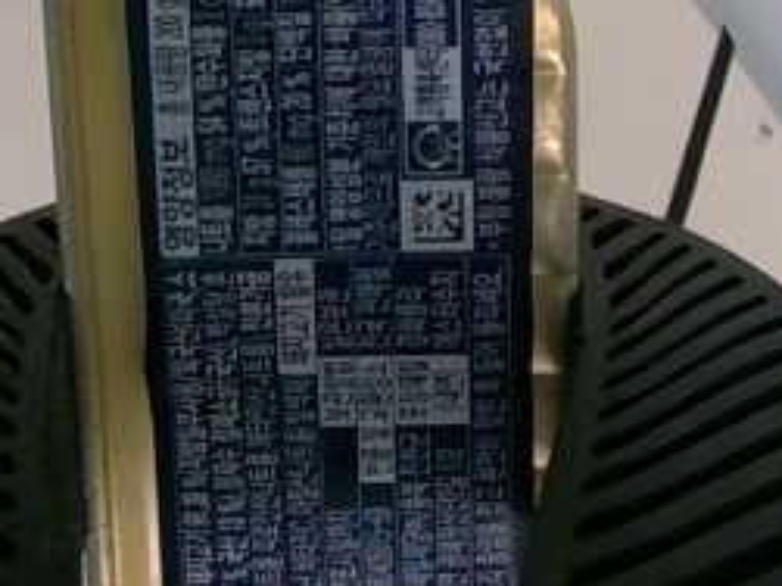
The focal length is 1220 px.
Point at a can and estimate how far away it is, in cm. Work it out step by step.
Location: (316, 51)
Edges: (66, 286), (573, 251)
Span in pixels = sqrt((573 - 66)^2 + (286 - 251)^2) = 508 px
True span: about 4.7 cm
Distance = focal length * true span / span in pixels = 1220 * 4.7 / 508 = 11.3 cm
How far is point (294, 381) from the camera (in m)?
0.12
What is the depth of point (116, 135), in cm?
11.1
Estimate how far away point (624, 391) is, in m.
0.10
